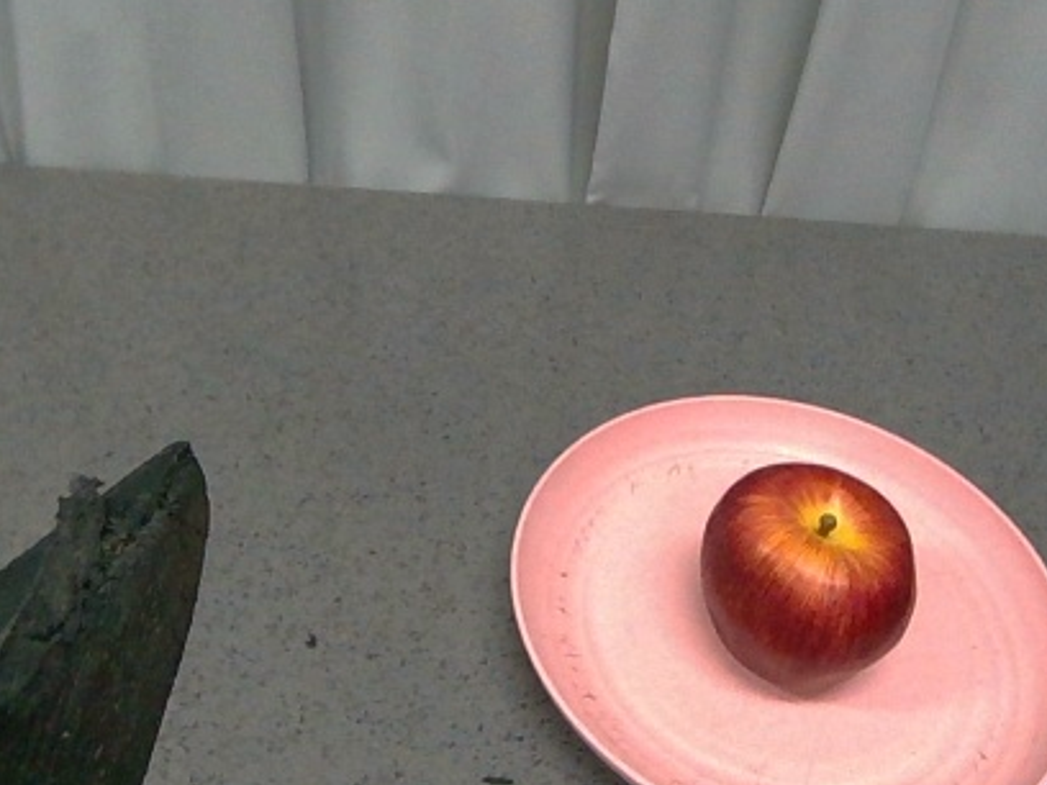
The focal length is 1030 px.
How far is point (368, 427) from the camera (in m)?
0.522
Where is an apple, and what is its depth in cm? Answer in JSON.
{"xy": [807, 550], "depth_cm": 37.0}
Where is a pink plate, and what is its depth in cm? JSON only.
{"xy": [937, 742], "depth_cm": 38.1}
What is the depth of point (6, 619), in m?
0.072
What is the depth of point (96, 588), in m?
0.077
